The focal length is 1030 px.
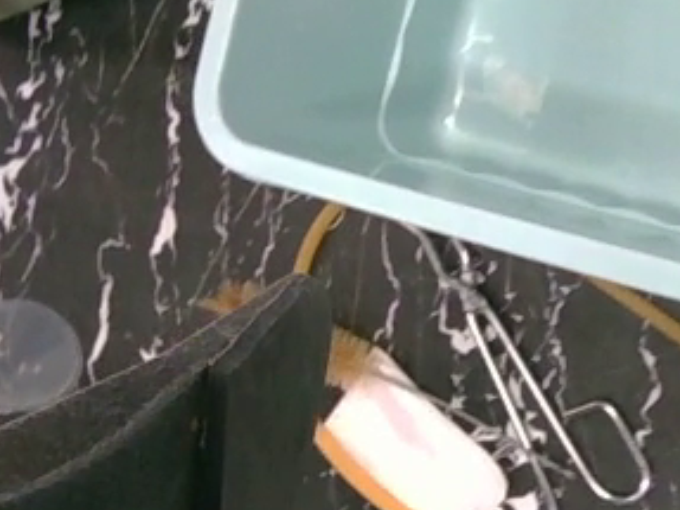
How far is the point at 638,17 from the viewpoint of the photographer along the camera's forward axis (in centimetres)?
44.4

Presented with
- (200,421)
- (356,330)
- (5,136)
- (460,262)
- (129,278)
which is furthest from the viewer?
(5,136)

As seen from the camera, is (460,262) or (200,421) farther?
(460,262)

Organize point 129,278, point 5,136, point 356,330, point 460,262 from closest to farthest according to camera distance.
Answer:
point 460,262 < point 356,330 < point 129,278 < point 5,136

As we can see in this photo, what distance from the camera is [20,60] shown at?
2.161ft

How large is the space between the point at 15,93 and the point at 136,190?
0.372 ft

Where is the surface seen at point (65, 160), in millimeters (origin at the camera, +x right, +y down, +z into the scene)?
(-154, -56, 637)

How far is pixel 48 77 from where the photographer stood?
0.65m

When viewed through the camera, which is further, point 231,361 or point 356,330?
point 356,330

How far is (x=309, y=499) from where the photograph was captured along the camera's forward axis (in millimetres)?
540

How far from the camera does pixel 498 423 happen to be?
483 millimetres

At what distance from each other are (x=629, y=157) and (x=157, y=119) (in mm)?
276

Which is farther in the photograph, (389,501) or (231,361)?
(389,501)

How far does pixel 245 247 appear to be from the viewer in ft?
1.85

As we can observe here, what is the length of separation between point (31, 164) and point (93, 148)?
1.88 inches

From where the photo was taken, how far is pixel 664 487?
0.44m

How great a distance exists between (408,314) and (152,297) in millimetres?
159

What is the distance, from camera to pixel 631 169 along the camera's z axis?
0.45 m

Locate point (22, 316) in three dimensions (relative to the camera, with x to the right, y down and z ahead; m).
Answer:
(-0.178, 0.034, 0.651)

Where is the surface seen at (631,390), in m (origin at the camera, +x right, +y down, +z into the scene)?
(0.130, 0.061, 0.447)

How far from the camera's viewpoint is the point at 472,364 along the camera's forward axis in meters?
0.49

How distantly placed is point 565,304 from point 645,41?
4.94 inches
